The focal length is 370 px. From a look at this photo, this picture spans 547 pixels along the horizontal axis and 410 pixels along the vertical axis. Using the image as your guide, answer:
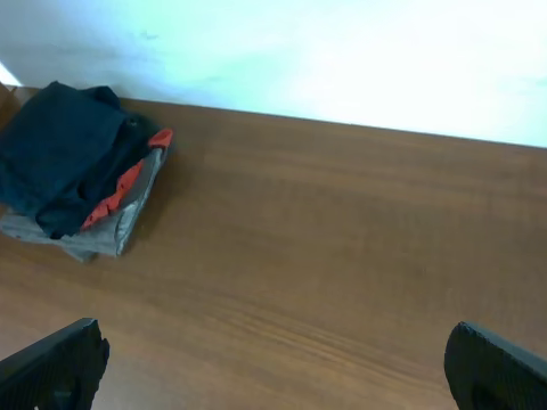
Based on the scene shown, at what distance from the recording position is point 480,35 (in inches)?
19.26

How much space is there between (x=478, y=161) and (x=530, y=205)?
10.7 cm

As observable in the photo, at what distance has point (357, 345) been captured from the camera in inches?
20.10

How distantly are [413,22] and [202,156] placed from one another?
1.434 ft

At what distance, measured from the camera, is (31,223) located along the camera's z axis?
0.69m

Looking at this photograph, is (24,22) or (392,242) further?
(24,22)

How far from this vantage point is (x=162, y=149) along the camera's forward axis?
0.72m

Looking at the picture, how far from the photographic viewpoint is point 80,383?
3.33 inches

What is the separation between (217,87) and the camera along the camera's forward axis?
29.21 inches

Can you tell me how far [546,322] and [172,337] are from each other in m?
0.52

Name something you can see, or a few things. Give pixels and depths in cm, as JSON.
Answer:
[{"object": "white wall", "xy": [370, 57], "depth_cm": 57.4}]

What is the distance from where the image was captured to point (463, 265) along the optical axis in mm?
539

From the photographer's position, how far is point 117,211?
654 mm

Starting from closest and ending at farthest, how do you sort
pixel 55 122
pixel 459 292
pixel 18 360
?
pixel 18 360 < pixel 459 292 < pixel 55 122

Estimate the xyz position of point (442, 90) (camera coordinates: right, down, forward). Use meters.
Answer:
(0.268, -0.181, 0.581)

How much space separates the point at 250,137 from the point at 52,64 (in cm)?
51.5

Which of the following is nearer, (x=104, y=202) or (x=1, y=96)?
(x=104, y=202)

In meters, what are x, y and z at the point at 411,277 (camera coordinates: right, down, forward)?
(0.205, 0.107, 0.545)
